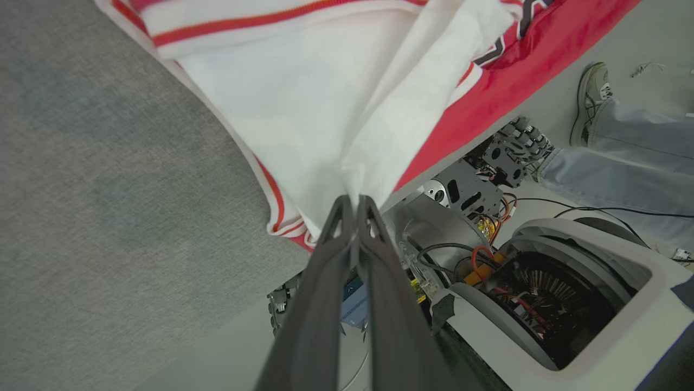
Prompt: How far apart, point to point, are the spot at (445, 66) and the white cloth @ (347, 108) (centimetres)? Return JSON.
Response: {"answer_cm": 5.3}

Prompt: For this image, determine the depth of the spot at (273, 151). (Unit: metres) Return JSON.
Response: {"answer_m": 0.140}

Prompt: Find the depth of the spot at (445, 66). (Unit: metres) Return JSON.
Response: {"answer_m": 0.128}

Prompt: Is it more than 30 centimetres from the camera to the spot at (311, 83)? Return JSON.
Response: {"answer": false}

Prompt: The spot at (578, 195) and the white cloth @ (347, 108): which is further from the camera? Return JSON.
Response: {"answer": "spot at (578, 195)"}

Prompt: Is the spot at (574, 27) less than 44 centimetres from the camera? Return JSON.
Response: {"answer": true}

